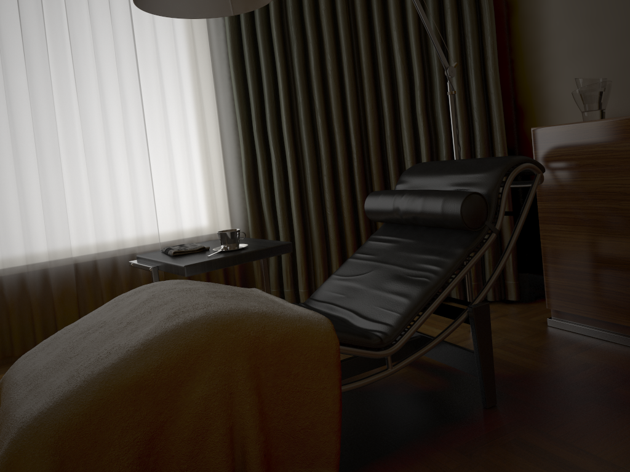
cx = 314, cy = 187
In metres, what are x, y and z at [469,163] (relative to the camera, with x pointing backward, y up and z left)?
(-2.03, 0.09, -0.58)

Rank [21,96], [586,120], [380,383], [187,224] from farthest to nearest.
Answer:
[187,224]
[21,96]
[586,120]
[380,383]

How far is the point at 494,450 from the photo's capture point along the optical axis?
1.52 metres

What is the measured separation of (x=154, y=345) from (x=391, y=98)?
2106 millimetres

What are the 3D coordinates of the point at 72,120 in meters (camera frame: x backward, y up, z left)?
(-2.87, 0.35, 1.28)

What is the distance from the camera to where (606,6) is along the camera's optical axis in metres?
2.48

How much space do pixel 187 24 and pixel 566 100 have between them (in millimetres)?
2122

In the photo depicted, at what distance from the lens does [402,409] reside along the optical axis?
1.82 metres

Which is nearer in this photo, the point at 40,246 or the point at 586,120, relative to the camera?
the point at 586,120

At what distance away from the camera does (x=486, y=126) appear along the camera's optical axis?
284 cm

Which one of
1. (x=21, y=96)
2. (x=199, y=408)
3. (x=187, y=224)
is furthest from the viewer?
(x=187, y=224)

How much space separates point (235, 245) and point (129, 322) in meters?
0.86

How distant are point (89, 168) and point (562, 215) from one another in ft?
7.66

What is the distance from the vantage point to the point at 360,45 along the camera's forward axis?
9.92ft

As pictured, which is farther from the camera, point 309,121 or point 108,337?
point 309,121

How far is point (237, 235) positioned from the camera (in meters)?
2.28

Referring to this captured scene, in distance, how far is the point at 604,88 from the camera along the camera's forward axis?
7.32 feet

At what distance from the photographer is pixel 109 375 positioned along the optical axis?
1.22 m

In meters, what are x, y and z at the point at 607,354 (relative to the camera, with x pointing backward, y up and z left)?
(-2.08, -0.64, -1.12)

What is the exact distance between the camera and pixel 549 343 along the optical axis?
225 cm

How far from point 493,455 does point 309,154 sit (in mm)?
1910

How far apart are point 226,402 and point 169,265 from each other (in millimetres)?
934

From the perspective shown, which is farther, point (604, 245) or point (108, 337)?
point (604, 245)
